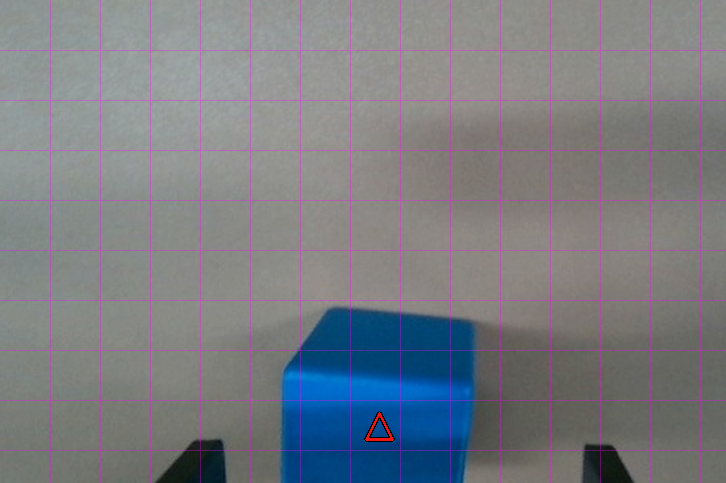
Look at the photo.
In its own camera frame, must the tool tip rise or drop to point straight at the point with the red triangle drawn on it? up
